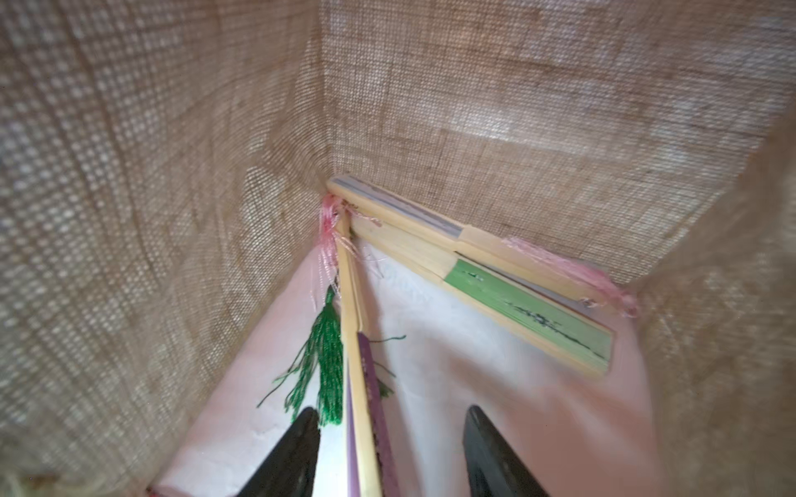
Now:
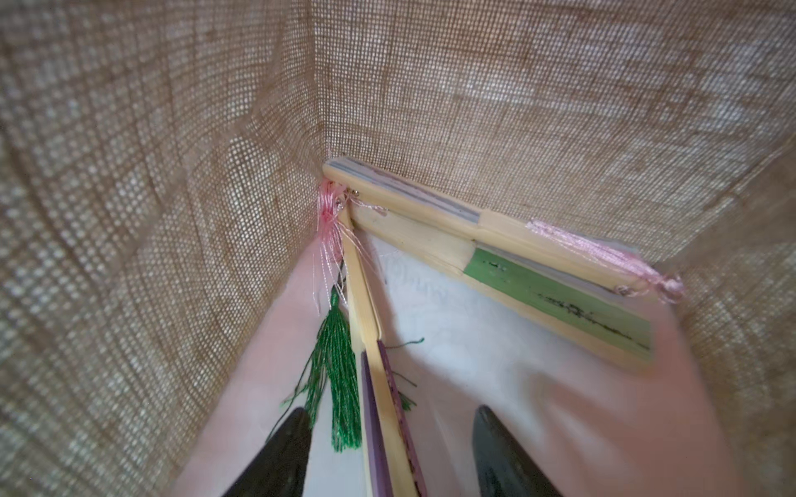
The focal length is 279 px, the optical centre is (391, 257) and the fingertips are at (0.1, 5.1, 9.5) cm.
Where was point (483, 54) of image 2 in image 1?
[465, 97]
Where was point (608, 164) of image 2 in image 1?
[577, 193]
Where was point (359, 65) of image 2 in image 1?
[361, 100]
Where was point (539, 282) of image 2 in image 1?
[511, 292]
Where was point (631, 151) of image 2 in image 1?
[595, 184]
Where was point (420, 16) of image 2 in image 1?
[413, 64]
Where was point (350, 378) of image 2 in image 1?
[337, 365]
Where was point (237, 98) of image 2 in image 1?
[255, 139]
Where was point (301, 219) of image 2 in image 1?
[305, 229]
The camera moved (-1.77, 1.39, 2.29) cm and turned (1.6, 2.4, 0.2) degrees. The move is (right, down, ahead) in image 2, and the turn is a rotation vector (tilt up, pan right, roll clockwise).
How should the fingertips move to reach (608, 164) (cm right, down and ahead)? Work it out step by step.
Match in image 1: (577, 193)
Lens distortion: small
Without the rotation = (577, 193) rotated by (-1.6, -2.4, -0.2) degrees = (559, 202)
Shift in x = 559 - 608 = -49 px
Pixels from centre = 559 - 391 = 168 px
Depth = (focal length * move right - pixels from centre * move ahead) / shift = (279 * (-1.77) - 168 * 2.29) / (-49) = (-493.83 - 384.72) / (-49) = -878.55 / (-49) = 17.9 cm
Right of the camera: about 14.0 cm
Down from the camera: about -5.6 cm
From the fingertips = (right, down, depth) - fingertips = (14.0, -5.6, 17.9) - (0.1, 5.1, 9.5) = (13.9, -10.7, 8.4) cm
Would the fingertips close on that exact spot? no
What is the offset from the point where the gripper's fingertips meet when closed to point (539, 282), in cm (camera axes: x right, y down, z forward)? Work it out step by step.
Match in image 1: (511, 292)
Lens distortion: small
Without the rotation = (511, 292) rotated by (-1.6, -2.4, -0.2) degrees = (498, 299)
Shift in x = 498 - 539 = -41 px
Pixels from centre = 498 - 391 = 107 px
Depth = (focal length * move right - pixels from centre * move ahead) / shift = (279 * (-1.77) - 107 * 2.29) / (-41) = (-493.83 - 245.03) / (-41) = -738.86 / (-41) = 18.0 cm
Right of the camera = (x - centre x) * depth / focal length = (539 - 391) * 18.0 / 279 = 9.5 cm
Down from the camera = (y - centre y) * depth / focal length = (282 - 257) * 18.0 / 279 = 1.6 cm
From the fingertips = (right, down, depth) - fingertips = (9.5, 1.6, 18.0) - (0.1, 5.1, 9.5) = (9.4, -3.5, 8.5) cm
Would the fingertips close on that exact spot? no
